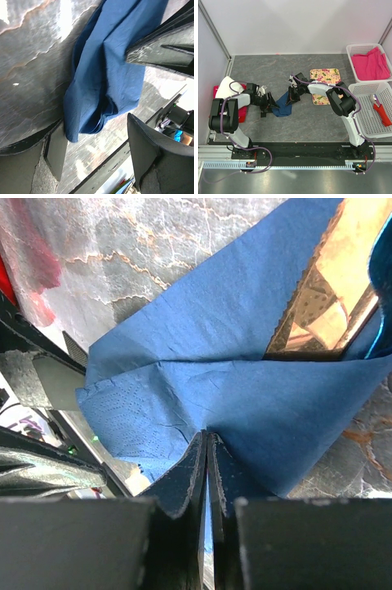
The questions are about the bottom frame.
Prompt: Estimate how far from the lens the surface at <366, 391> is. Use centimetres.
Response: Roughly 7.4 cm.

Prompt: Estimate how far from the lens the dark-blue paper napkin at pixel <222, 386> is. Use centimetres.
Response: Roughly 11.5 cm.

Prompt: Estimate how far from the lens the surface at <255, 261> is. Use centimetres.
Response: Roughly 8.4 cm.

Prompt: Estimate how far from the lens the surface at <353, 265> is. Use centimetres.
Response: Roughly 6.7 cm.

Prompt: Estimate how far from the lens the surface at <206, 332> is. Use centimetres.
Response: Roughly 11.1 cm.

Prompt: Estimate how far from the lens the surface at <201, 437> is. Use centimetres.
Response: Roughly 13.7 cm.

